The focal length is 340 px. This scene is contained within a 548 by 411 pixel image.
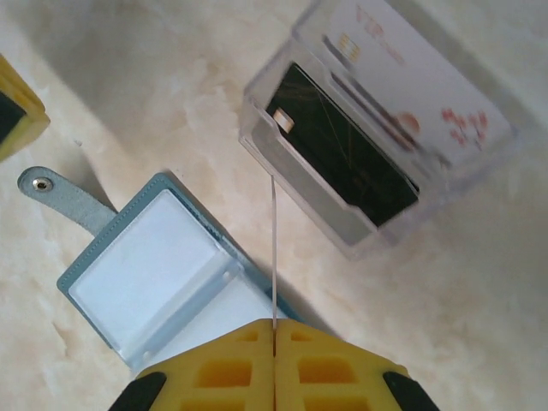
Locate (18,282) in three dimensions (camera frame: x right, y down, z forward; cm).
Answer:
(-17.4, 5.0, 22.6)

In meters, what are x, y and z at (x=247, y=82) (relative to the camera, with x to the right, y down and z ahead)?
(-0.016, -0.079, 0.210)

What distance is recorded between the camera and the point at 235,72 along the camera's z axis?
0.211 metres

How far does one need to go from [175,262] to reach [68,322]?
0.090 m

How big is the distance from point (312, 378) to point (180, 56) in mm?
208

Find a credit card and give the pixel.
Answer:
(274, 257)

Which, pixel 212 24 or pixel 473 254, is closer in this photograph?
pixel 473 254

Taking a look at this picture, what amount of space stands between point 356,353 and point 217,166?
0.160 meters

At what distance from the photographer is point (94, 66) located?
223mm

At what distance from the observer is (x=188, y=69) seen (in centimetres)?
21.5

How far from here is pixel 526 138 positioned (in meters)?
0.189

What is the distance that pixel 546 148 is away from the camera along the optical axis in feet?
0.614

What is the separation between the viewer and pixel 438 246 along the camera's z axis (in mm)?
194

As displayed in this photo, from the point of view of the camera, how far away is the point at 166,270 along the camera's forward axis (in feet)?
0.671

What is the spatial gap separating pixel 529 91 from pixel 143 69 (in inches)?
9.19

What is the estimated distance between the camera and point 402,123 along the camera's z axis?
0.546 ft

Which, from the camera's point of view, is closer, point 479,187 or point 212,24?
point 479,187

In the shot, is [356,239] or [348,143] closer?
[348,143]
